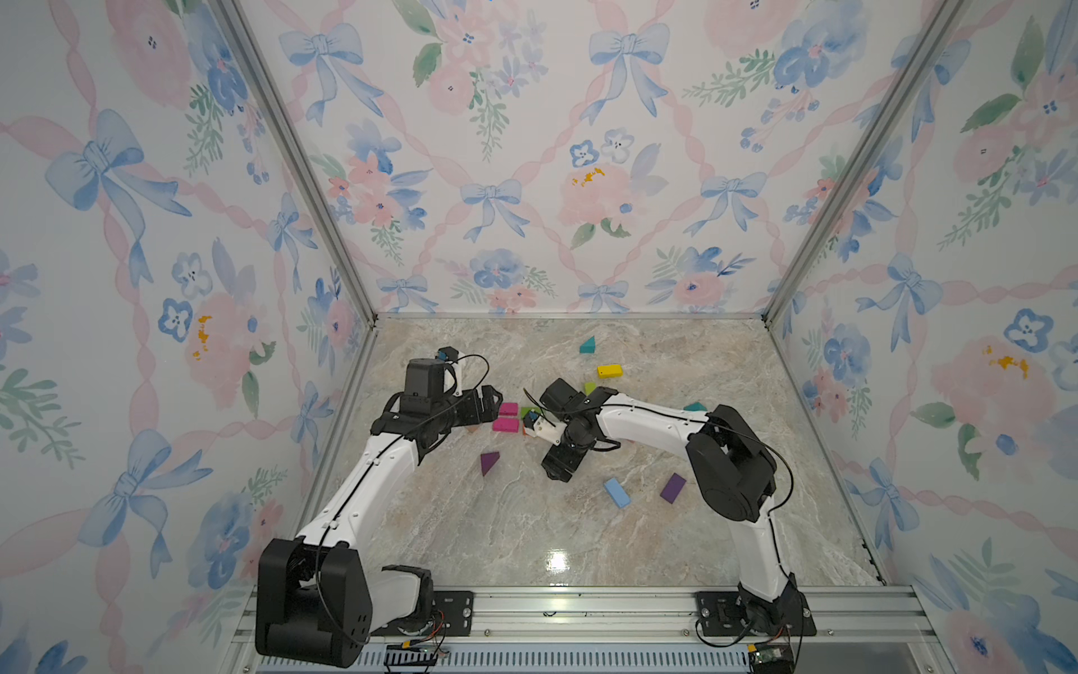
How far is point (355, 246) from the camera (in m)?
1.088
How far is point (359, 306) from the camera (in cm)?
120.7
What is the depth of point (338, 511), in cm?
45.9
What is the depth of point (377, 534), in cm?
84.8
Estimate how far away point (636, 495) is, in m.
0.902
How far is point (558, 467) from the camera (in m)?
0.845
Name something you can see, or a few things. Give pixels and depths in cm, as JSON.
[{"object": "yellow small block", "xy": [604, 372], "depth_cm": 109.8}, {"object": "purple triangular block", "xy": [487, 459], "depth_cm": 94.2}, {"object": "purple rectangular block", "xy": [672, 490], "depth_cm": 90.4}]
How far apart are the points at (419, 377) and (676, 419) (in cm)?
38.8
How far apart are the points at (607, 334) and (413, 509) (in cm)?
67.3
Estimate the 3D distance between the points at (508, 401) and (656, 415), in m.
0.502
